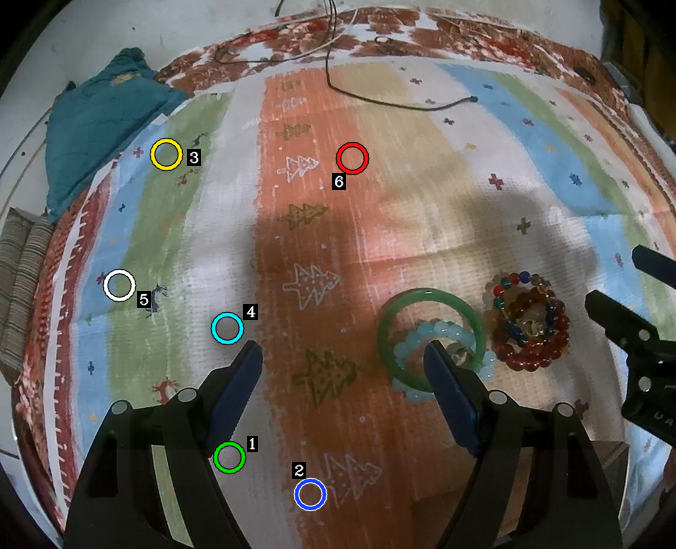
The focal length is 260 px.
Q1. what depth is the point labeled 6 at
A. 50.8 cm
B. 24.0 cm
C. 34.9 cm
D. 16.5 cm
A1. B.

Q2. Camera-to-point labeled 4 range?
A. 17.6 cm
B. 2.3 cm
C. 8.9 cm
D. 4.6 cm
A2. A.

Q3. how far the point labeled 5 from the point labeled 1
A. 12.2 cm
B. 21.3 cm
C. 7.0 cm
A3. B.

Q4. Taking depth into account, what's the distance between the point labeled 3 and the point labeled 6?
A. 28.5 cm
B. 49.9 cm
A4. A.

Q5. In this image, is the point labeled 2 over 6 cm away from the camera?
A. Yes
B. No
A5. A.

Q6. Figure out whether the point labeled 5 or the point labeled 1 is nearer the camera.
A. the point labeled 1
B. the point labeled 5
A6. A.

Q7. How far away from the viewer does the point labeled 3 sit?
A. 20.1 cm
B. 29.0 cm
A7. B.

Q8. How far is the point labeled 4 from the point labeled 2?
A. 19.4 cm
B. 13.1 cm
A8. B.

